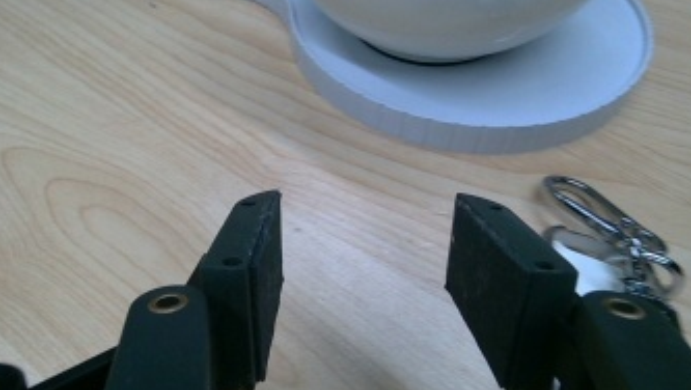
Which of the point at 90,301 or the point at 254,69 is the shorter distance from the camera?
point at 90,301

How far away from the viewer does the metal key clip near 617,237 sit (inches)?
6.1

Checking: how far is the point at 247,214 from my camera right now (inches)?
3.7

